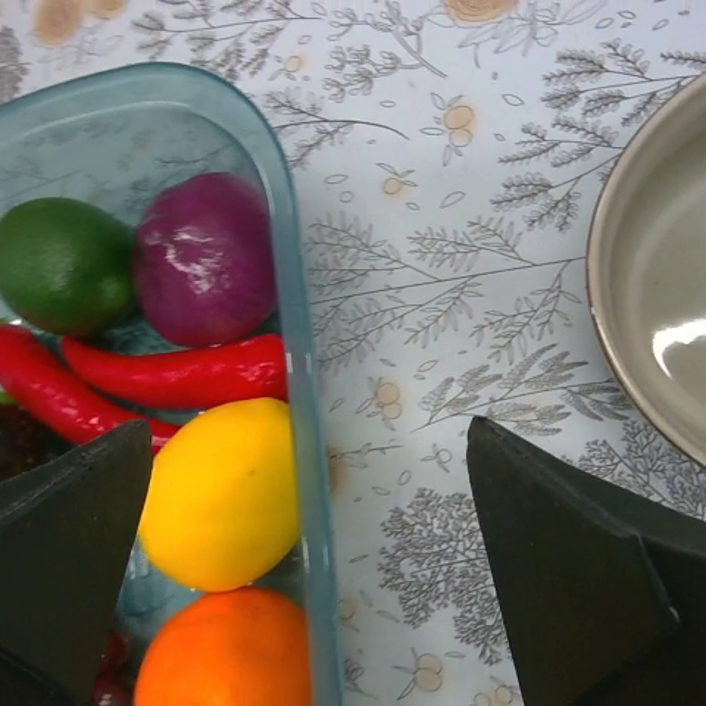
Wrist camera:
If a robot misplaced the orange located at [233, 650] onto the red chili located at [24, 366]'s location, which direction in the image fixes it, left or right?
right
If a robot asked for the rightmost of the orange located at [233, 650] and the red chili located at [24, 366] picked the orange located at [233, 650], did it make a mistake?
no
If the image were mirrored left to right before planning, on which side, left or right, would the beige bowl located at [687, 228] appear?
left
